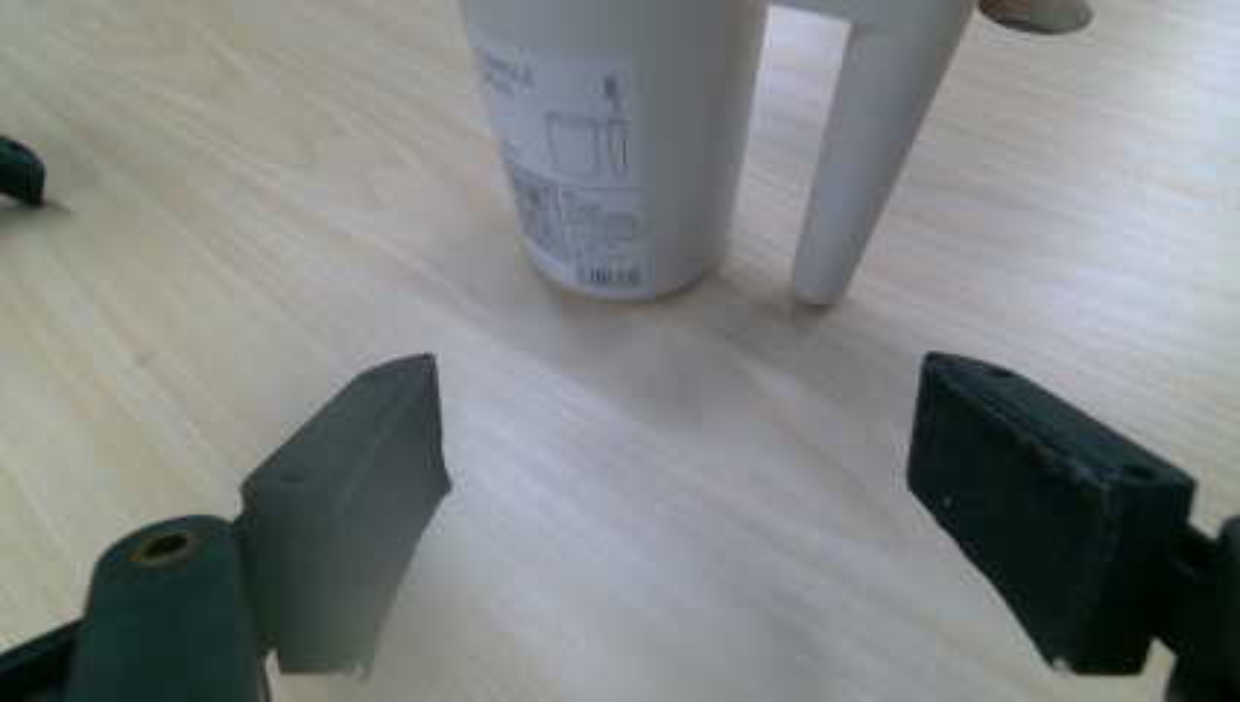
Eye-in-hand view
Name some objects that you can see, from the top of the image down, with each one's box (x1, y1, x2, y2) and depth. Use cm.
1. white plastic mug: [459, 0, 974, 304]; 15.1 cm
2. black plastic object: [907, 354, 1240, 699]; 8.2 cm
3. black plastic object: [0, 357, 450, 702]; 8.0 cm

